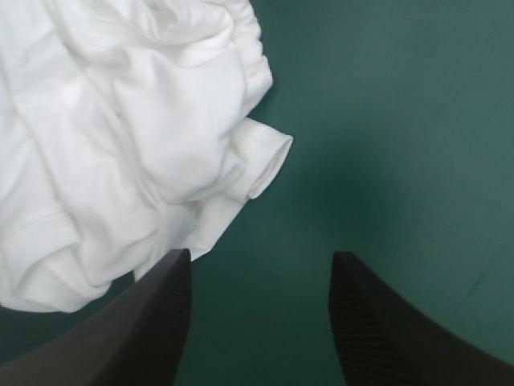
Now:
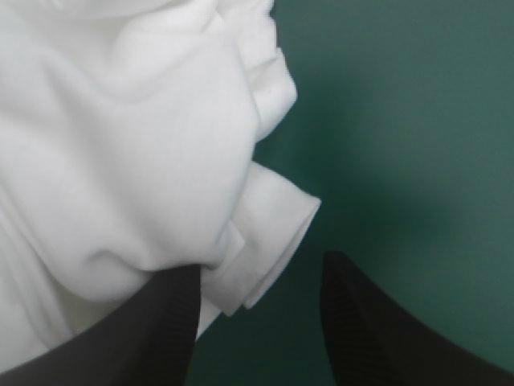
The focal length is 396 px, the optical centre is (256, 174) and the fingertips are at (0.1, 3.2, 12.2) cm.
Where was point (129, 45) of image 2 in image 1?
[187, 55]
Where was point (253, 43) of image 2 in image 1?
[248, 53]
